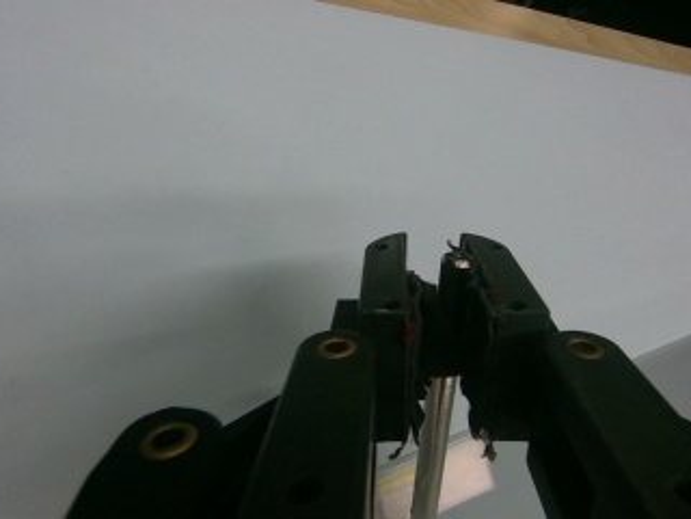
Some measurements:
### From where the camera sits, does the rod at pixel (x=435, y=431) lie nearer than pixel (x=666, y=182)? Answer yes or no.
yes

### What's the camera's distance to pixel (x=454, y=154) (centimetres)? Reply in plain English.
Pixel (x=454, y=154) appears at a camera distance of 19.6 centimetres.

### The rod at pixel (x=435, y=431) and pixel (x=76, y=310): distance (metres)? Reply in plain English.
The Euclidean distance from the rod at pixel (x=435, y=431) to pixel (x=76, y=310) measures 0.087 metres.

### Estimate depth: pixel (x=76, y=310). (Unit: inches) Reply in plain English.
Pixel (x=76, y=310) sits 4.6 inches from the camera.

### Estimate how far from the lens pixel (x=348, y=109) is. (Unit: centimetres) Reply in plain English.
Relative to the camera, pixel (x=348, y=109) sits at a depth of 18.5 centimetres.

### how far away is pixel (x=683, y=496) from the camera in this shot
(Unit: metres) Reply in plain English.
From the lens, pixel (x=683, y=496) is about 0.045 metres away.

